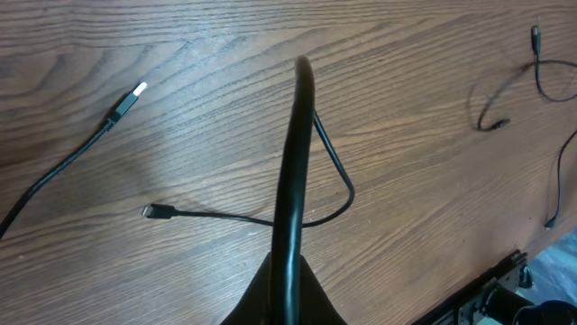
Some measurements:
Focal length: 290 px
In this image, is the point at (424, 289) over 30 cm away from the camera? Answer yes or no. Yes
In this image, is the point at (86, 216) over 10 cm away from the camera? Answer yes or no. Yes
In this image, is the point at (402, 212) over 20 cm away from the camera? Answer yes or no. Yes
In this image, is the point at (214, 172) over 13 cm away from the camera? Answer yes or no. Yes
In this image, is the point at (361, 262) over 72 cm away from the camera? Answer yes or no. No
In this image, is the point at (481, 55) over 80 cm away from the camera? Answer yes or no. No
